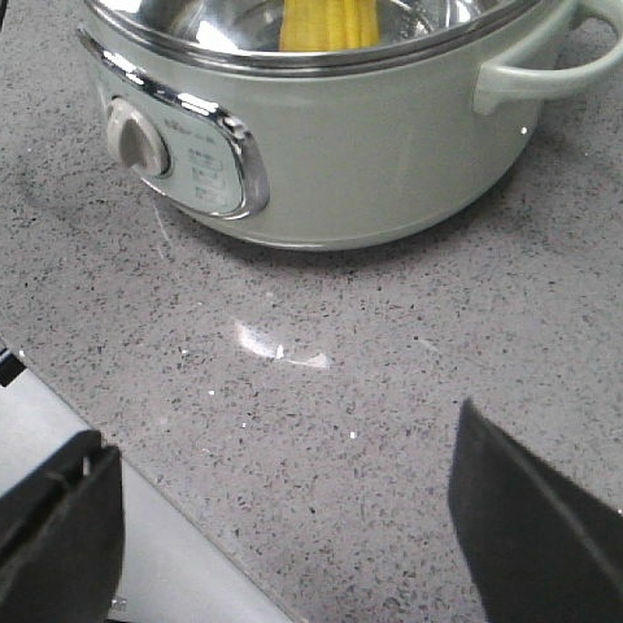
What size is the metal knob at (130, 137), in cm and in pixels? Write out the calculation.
True size ≈ 3.7 cm
Edge pixels: (108, 115), (164, 171)
Size in pixels = √((164 - 108)² + (171 - 115)²) = 79 px
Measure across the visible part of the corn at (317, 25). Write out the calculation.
True size ≈ 5.0 cm
Edge pixels: (282, 25), (378, 25)
Size in pixels = 378 - 282 = 96 px
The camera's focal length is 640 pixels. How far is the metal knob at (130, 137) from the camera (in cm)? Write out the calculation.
Distance = focal length × true size / size in pixels = 640 × 3.7 / 79 = 30.0 cm
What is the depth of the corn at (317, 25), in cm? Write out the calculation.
Distance = focal length × true size / size in pixels = 640 × 5.0 / 96 = 33.3 cm
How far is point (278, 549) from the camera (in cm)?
28.2
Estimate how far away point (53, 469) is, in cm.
9.6
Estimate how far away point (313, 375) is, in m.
0.322
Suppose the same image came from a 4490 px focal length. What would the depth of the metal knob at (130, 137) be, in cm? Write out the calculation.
Distance = focal length × true size / size in pixels = 4490 × 3.7 / 79 = 210.3 cm
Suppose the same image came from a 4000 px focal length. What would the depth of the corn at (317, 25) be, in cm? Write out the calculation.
Distance = focal length × true size / size in pixels = 4000 × 5.0 / 96 = 208.3 cm
